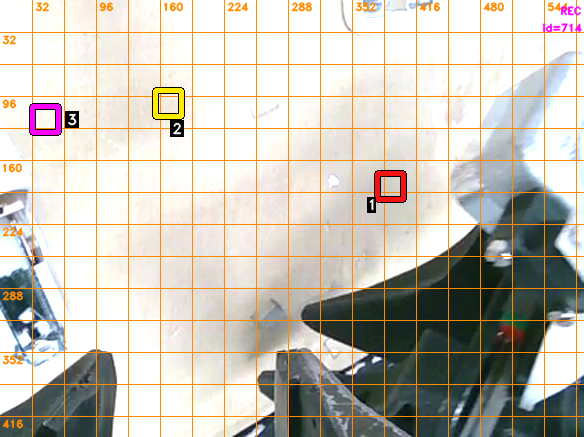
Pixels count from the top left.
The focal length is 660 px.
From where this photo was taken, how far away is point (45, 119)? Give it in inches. It's roughly 8.7 inches from the lens.
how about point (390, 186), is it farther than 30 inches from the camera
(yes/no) no
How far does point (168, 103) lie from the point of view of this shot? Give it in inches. It's 9.7 inches away.
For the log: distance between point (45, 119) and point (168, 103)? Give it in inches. I'd say 1.8 inches.
